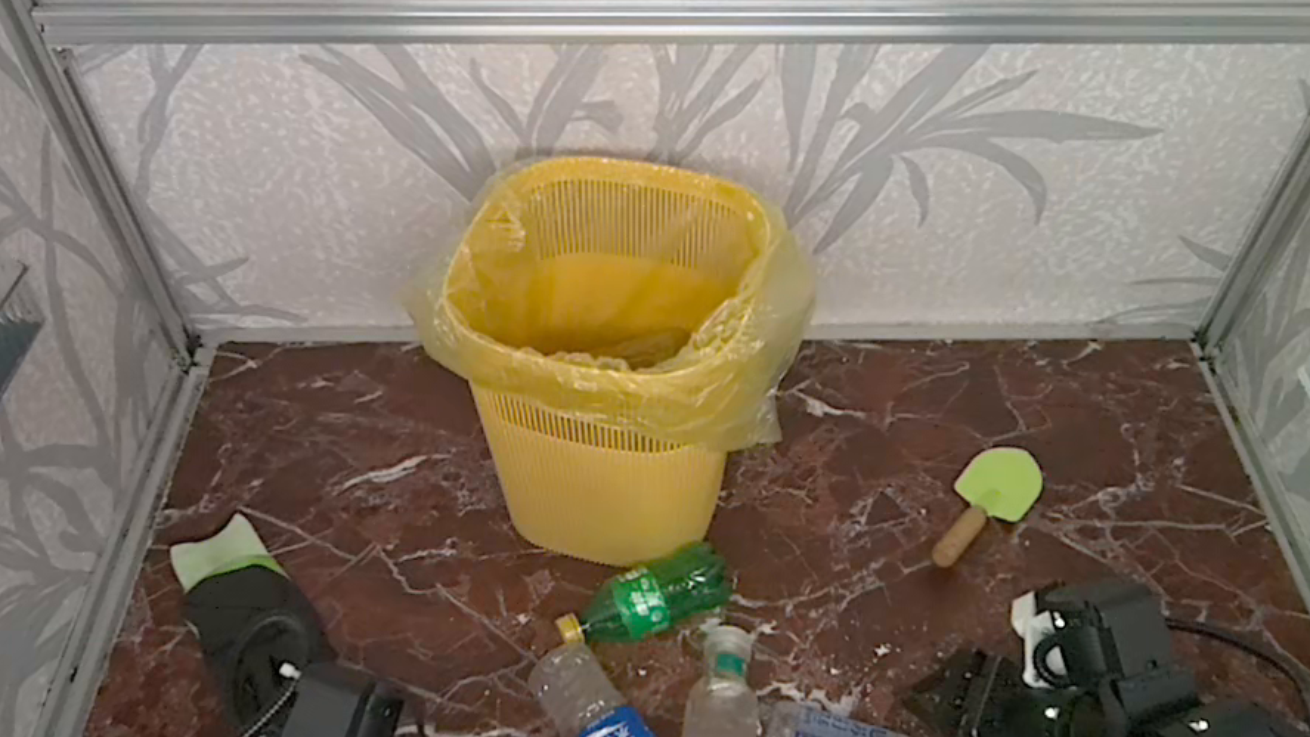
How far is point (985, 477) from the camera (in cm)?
111.3
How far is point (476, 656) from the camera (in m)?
0.986
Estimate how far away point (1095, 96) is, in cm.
106.5
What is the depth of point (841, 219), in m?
1.179
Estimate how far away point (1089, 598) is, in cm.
67.3
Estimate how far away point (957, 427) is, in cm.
116.3
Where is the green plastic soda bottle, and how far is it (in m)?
(694, 582), 0.973 m
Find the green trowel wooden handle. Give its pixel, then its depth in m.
(1006, 482), 1.107 m
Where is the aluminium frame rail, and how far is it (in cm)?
(62, 21), 96.1 cm
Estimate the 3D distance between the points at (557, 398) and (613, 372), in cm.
4.8
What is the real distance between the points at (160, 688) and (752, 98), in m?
0.777
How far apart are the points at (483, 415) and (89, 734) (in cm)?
43.6
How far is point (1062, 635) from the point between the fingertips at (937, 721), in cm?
18.8
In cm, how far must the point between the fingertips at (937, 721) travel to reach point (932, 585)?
20.7
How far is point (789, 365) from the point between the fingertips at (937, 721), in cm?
30.3
